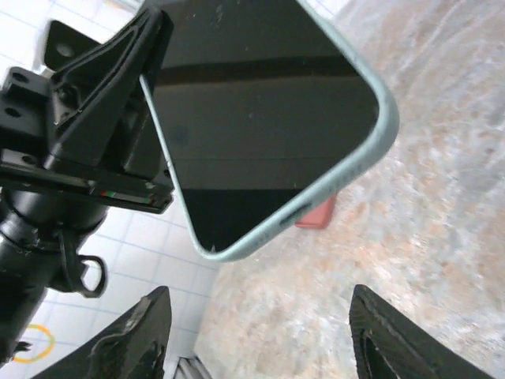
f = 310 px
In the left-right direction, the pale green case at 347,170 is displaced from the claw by 20 millimeters to the right.
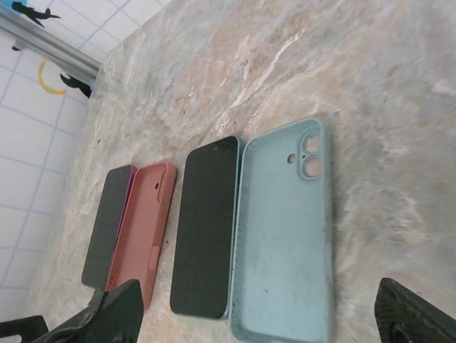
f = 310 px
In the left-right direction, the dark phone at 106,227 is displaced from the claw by 183 millimeters to the left.
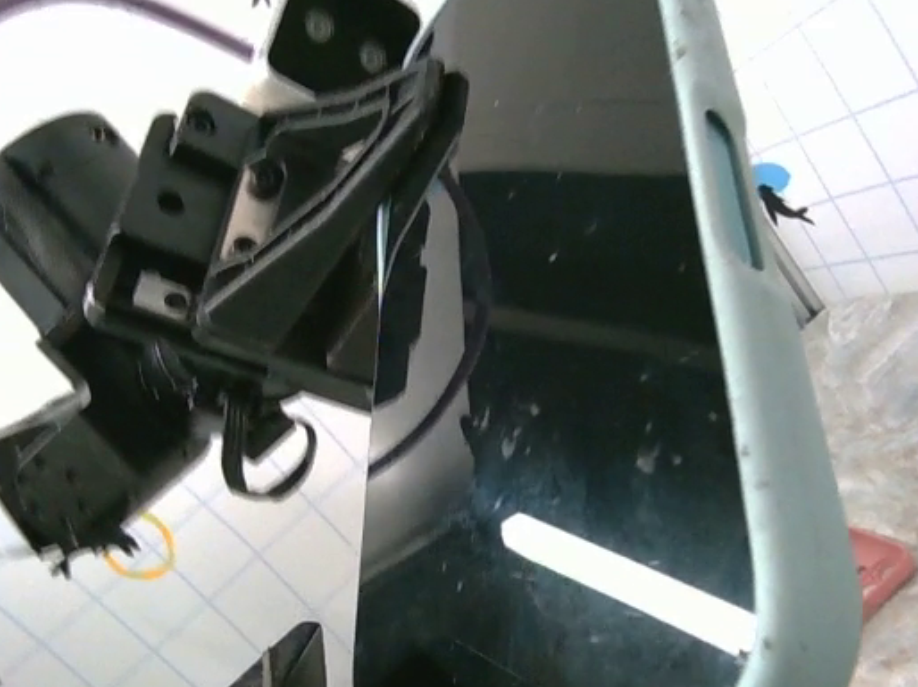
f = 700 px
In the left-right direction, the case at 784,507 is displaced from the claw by 23 millimeters to the right.
